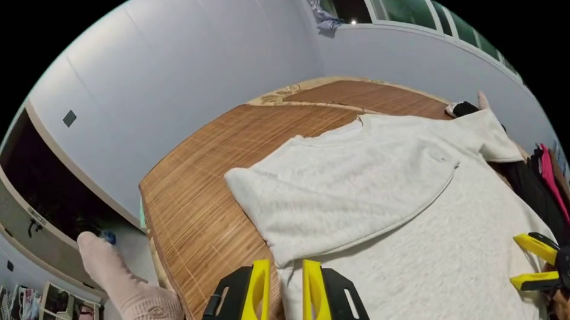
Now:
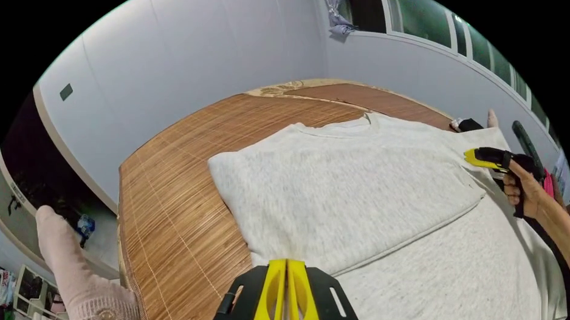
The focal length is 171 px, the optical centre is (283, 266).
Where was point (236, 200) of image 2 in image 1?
[254, 210]
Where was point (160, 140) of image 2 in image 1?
[174, 157]
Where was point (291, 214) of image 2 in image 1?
[295, 220]
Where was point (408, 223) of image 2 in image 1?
[391, 217]
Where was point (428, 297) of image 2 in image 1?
[409, 277]
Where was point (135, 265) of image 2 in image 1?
[174, 269]
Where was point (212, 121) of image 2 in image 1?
[221, 136]
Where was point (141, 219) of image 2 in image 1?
[173, 232]
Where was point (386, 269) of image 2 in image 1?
[371, 256]
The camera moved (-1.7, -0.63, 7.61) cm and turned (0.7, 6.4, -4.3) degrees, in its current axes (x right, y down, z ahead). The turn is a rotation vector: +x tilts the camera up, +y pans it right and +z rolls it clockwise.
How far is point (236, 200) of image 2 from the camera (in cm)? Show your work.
In image 1: (254, 210)
Lens distortion: small
Without the rotation = (254, 210) rotated by (-0.7, -6.4, 4.3) degrees = (238, 208)
Disparity in y = 208 - 200 = 8 px, too small to triangulate
Depth by eye ~ 24.7 cm
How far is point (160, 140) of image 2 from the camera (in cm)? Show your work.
In image 1: (174, 157)
Lens distortion: too large to triangulate
Depth by eye ~ 59.3 cm
